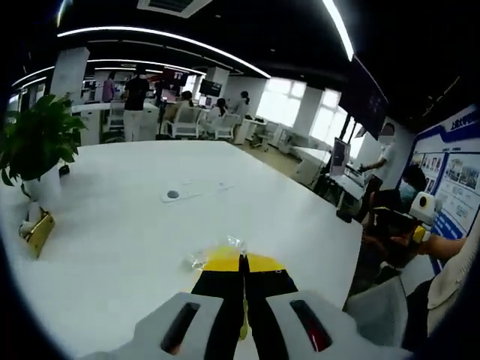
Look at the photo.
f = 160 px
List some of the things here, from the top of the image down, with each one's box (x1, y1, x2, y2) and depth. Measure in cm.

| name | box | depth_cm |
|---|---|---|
| black monitor | [161, 68, 189, 88] | 245.2 |
| black monitor | [200, 80, 222, 98] | 318.3 |
| white office chair | [104, 100, 124, 131] | 196.5 |
| white office chair | [166, 107, 201, 138] | 244.0 |
| white office chair | [206, 114, 239, 140] | 304.7 |
| white desk | [234, 118, 268, 145] | 438.2 |
| white office chair | [254, 122, 278, 152] | 482.8 |
| white desk | [331, 175, 364, 200] | 86.3 |
| clear plastic bag | [186, 236, 247, 271] | 37.0 |

